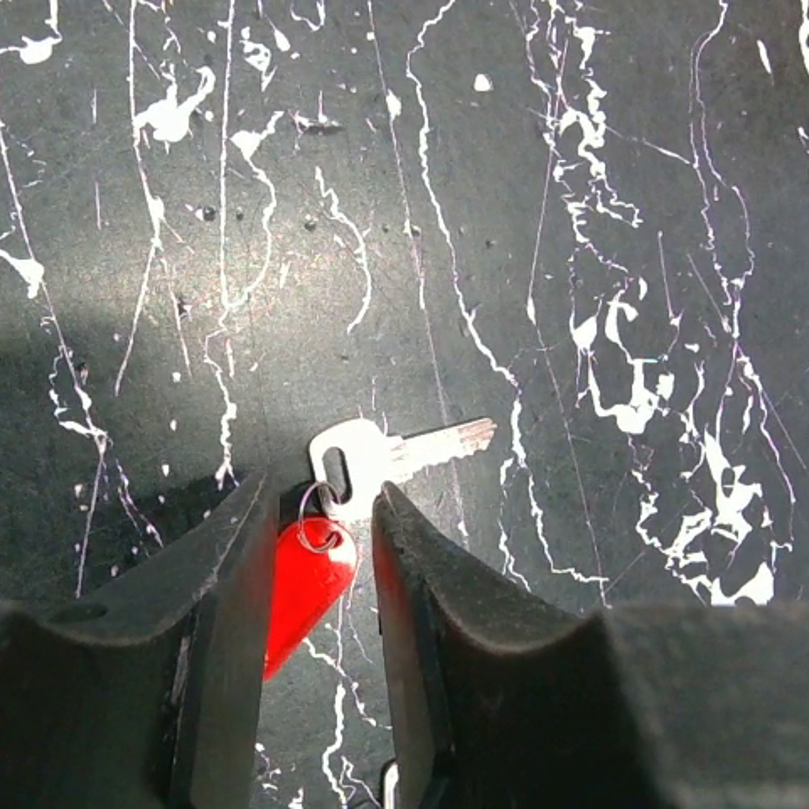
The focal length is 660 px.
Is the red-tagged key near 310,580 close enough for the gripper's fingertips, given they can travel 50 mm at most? yes
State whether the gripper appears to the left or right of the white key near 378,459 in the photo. left
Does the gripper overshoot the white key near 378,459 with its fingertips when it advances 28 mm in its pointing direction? yes
